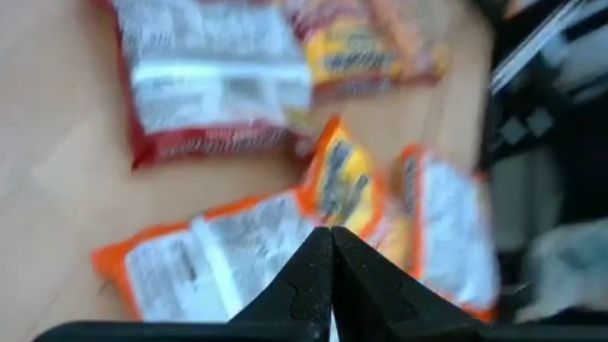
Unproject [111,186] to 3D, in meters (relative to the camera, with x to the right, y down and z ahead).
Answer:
(-0.106, 0.008, 0.210)

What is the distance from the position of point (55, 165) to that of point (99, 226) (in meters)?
0.04

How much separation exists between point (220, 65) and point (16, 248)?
0.14 metres

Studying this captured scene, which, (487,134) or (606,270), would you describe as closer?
(487,134)

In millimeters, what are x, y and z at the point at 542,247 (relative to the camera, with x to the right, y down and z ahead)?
(1523, 489, 2523)

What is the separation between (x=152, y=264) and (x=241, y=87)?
0.371 ft

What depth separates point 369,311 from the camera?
0.224 feet

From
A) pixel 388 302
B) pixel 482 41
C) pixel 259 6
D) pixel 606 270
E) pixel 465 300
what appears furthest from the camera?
pixel 606 270

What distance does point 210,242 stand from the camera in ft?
0.68

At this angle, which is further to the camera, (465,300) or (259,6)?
(465,300)

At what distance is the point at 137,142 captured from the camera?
0.21m

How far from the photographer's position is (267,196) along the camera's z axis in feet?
0.77

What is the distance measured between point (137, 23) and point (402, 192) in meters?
0.24

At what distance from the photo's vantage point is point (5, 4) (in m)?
0.20

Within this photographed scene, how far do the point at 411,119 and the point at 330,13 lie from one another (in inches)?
6.02

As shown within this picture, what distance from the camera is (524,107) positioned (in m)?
0.71

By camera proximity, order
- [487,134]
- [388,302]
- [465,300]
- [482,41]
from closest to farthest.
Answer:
1. [388,302]
2. [465,300]
3. [487,134]
4. [482,41]

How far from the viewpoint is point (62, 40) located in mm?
217

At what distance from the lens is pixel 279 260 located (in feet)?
0.72

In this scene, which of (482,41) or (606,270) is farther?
(606,270)

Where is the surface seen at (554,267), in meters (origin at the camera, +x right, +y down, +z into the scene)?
(1.498, 0.581, 2.361)

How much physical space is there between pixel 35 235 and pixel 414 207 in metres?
0.26

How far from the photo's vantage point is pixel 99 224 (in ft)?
0.66
